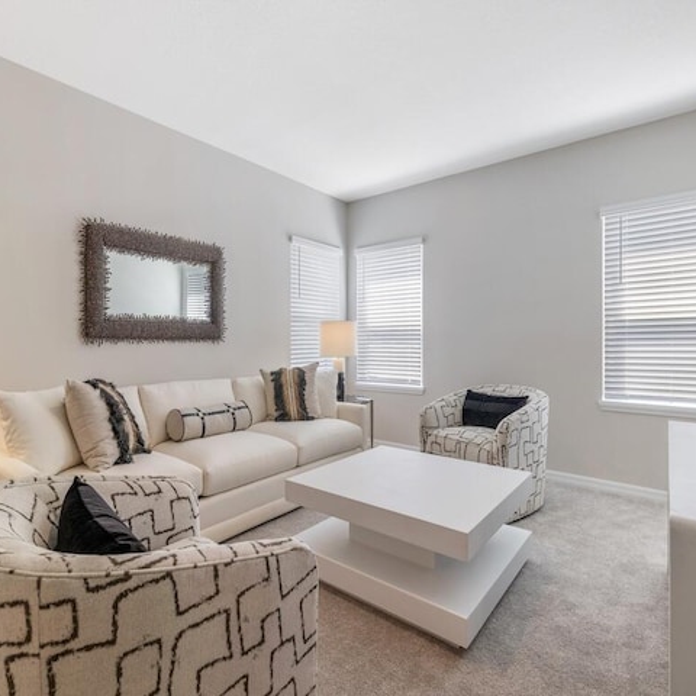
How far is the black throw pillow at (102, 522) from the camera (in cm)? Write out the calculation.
Edge pixels: (54, 547), (145, 547)
True span ≈ 21.9 cm
Span in pixels = 145 − 54 = 91 px
Focal length ≈ 440 px
Depth = focal length × true span / span in pixels = 440 × 21.9 / 91 = 105.9 cm
